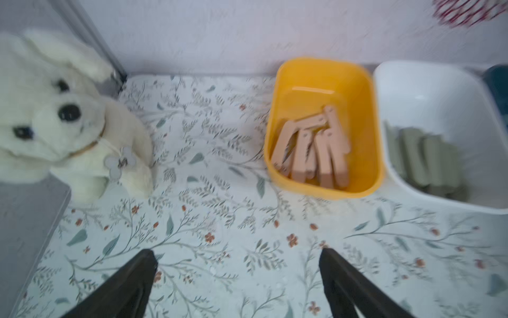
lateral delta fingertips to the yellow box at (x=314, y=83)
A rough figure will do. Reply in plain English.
Lining my fingers up with the yellow box at (x=314, y=83) takes a sideways move of 15 centimeters right.
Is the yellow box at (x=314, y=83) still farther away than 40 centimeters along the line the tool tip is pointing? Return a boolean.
False
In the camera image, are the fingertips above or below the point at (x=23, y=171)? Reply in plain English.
The fingertips appear below the point at (x=23, y=171) in the camera image.
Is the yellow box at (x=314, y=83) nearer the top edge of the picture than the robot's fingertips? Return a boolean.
True.
